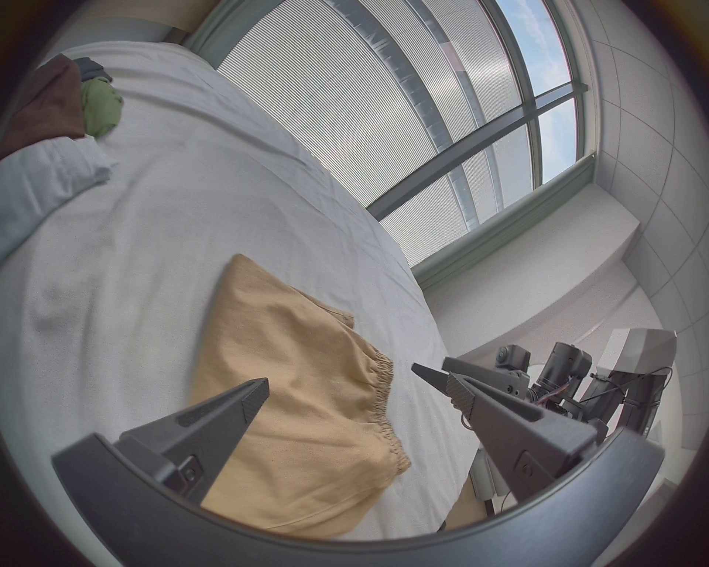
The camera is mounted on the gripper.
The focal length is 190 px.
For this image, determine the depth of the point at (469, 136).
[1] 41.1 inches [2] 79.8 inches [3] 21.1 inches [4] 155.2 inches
1

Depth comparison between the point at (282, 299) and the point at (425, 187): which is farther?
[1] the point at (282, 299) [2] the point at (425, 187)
2

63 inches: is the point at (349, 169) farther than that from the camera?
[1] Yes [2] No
2

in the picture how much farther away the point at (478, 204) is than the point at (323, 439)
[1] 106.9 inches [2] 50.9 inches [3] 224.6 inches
2

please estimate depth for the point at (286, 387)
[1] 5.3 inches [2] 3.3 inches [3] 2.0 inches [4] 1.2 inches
1

